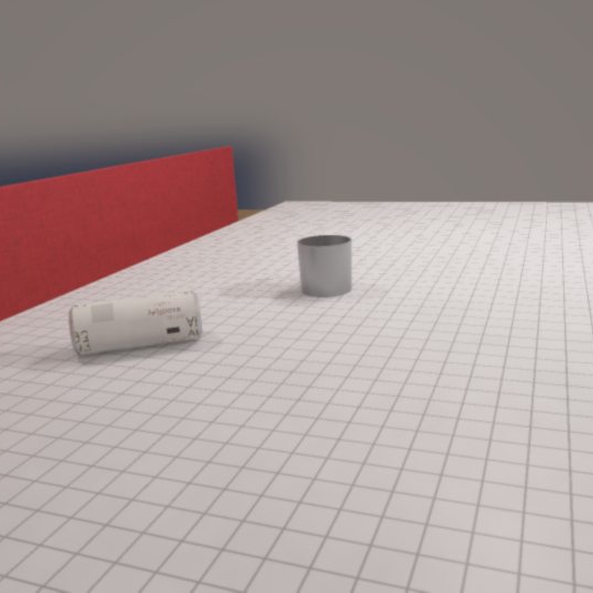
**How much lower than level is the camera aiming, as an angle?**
17°.

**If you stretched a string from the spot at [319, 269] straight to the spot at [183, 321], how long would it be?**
21.2 centimetres.

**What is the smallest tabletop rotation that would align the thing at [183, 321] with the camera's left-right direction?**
13°.

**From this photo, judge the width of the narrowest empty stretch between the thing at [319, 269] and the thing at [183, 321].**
16.7 centimetres.

